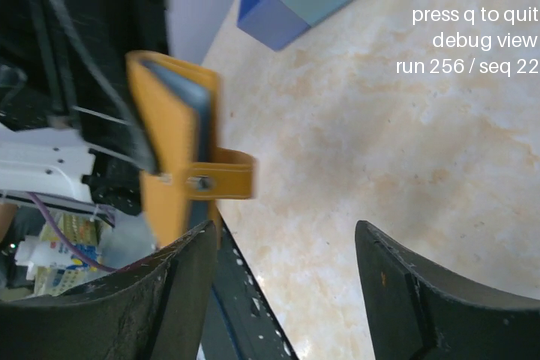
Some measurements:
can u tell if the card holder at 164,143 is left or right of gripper left
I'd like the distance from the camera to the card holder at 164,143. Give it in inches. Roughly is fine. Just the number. 7
